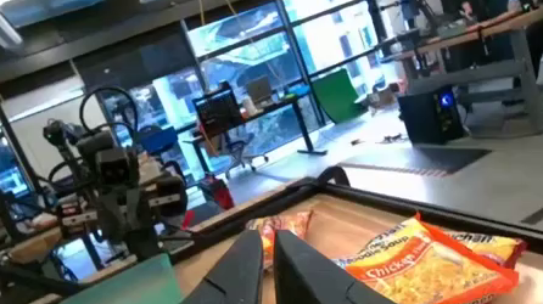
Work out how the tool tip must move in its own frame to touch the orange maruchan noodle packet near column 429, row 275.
6.2 inches right, 5.6 inches down, 8.1 inches forward
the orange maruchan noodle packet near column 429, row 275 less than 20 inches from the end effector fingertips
Yes
